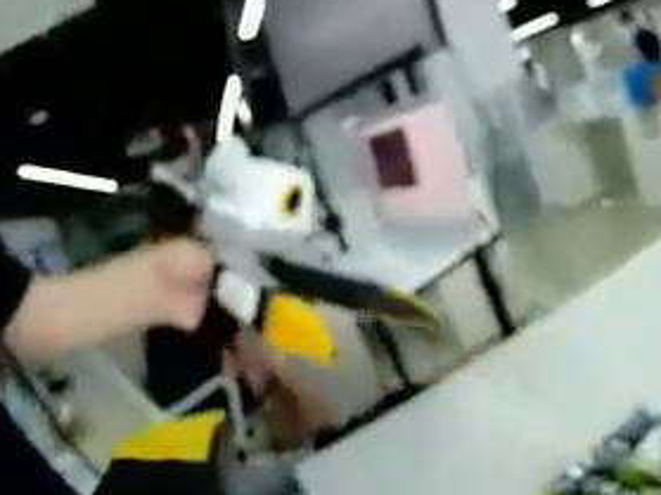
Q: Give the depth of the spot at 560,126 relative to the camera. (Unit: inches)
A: 134.2 in
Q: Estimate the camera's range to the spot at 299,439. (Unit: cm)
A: 186.4 cm
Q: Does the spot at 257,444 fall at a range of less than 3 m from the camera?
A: Yes
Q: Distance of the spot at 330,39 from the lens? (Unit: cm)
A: 85.6 cm
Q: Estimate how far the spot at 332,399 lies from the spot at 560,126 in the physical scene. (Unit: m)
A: 2.761 m
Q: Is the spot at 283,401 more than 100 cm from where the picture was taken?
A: Yes
